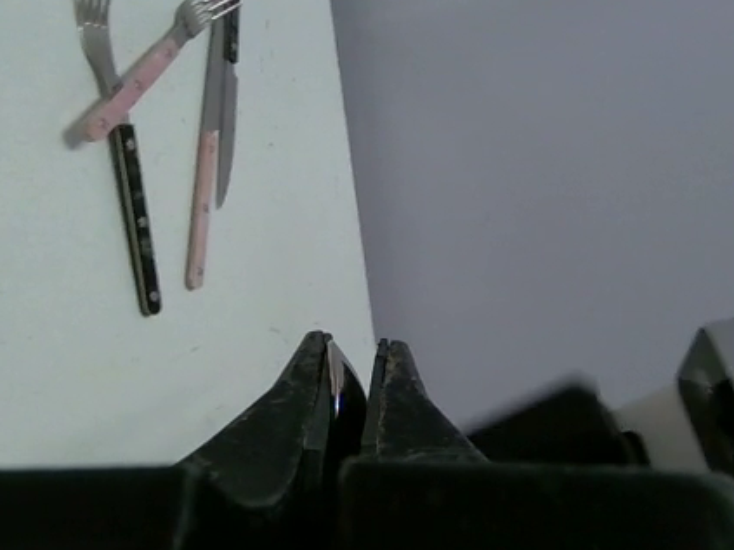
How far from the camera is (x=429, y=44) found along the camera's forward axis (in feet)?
2.565

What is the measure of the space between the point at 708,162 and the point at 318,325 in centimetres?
44.5

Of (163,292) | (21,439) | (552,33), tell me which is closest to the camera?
(21,439)

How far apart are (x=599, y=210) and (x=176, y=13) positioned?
19.35 inches

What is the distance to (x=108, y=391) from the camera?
0.387 m

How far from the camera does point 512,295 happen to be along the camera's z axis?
0.796 meters

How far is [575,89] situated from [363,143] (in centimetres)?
25.1

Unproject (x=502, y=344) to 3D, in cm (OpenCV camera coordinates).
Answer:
(16.2, 8.3, 80.9)

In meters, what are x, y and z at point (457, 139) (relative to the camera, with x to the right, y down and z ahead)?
(0.105, -0.157, 0.788)

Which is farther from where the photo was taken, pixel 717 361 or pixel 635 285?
pixel 635 285

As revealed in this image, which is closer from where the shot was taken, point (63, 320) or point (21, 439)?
point (21, 439)

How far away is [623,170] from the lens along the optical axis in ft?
2.418

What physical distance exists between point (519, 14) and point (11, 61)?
0.563 meters

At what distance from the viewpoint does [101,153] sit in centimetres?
39.7

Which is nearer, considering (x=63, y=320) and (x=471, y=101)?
(x=63, y=320)

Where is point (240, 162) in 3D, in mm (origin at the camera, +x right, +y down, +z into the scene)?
(-100, -89, 543)

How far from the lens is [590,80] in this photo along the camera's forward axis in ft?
2.409

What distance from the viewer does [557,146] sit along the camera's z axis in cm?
75.5

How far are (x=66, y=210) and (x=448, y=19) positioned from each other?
0.540 metres

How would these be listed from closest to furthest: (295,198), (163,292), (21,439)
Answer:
(21,439)
(163,292)
(295,198)

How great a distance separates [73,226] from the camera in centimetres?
37.2

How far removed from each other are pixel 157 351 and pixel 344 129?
40.7cm

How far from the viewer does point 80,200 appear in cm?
38.0
